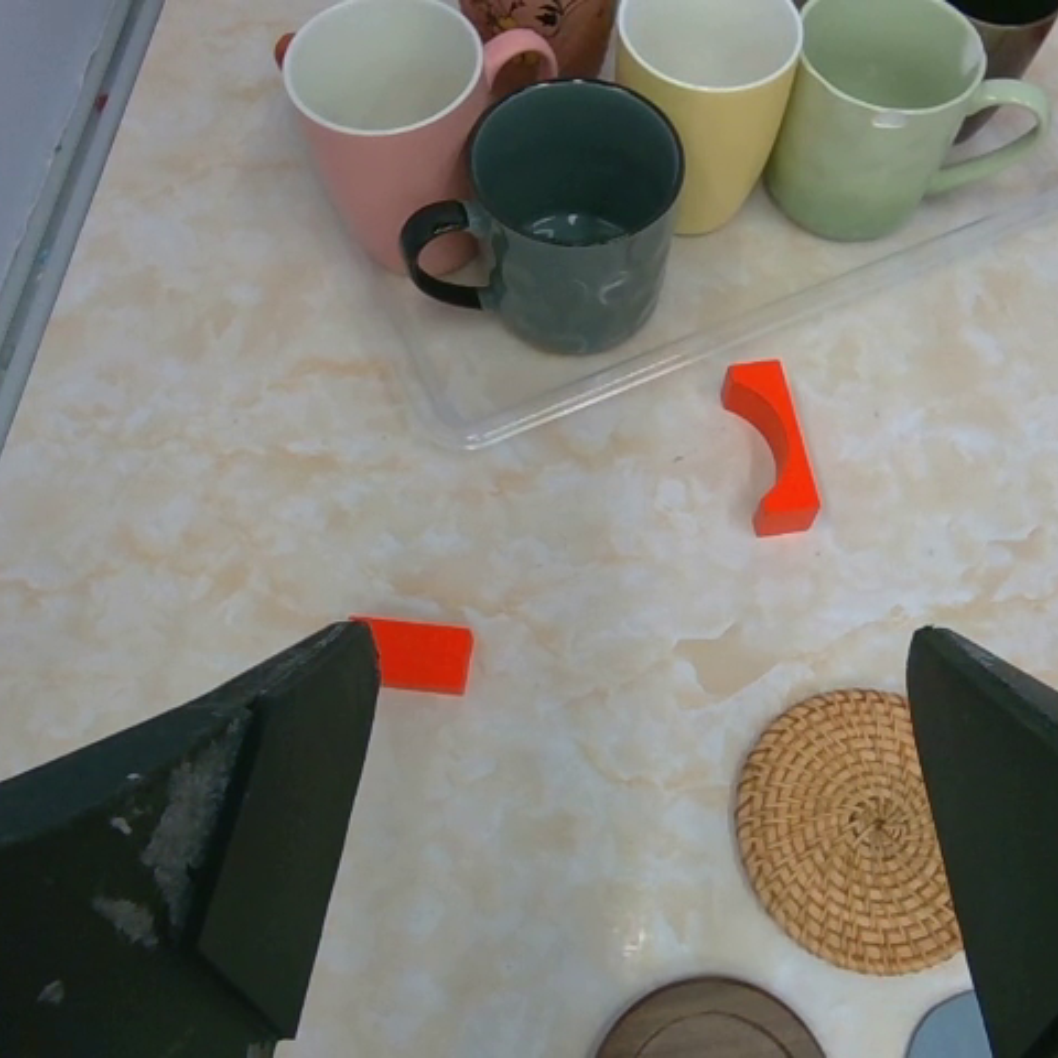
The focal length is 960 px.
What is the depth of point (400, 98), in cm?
42.6
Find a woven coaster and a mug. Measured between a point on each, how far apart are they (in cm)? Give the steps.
Woven coaster: at (836, 838), depth ≈ 36.6 cm
Mug: at (569, 155), depth ≈ 43.5 cm
Gap in the image plane ≈ 31.0 cm
Depth gap = 43.5 - 36.6 = 6.9 cm
Distance = √(gap in the image plane² + depth gap²) = √(31.0² + 6.9²) = 31.8 cm
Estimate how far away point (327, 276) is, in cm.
46.9
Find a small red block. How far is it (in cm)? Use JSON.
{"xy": [422, 649], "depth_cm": 38.1}
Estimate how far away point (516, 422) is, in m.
0.440
